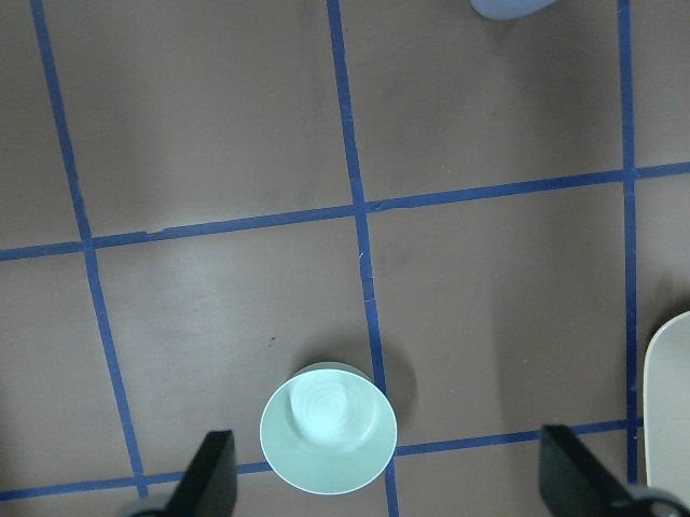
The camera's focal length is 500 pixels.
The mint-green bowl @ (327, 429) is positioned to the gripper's left.
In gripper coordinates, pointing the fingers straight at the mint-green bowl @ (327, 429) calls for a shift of 3.2 centimetres to the left and 13.9 centimetres down.
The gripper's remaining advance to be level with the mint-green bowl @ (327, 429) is 30.3 centimetres.
